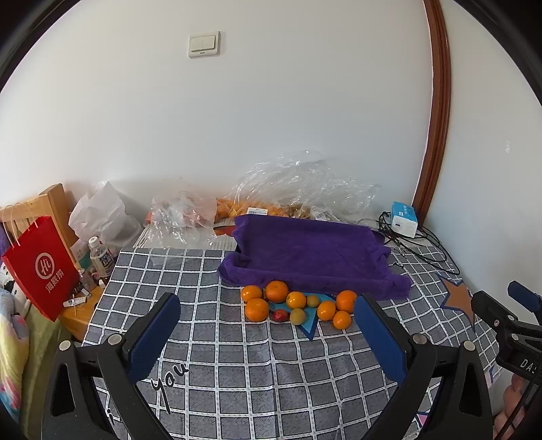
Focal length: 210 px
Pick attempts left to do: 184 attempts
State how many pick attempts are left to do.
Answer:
184 attempts
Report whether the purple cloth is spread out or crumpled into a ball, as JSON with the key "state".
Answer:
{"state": "spread out"}
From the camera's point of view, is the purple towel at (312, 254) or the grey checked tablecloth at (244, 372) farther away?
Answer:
the purple towel
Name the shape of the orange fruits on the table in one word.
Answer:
Round
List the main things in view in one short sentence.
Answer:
There is a purple cloth, several round fruits, a checked tablecloth, plastic bags, a red bag, a blue and white box, black cables and a white wall switch.
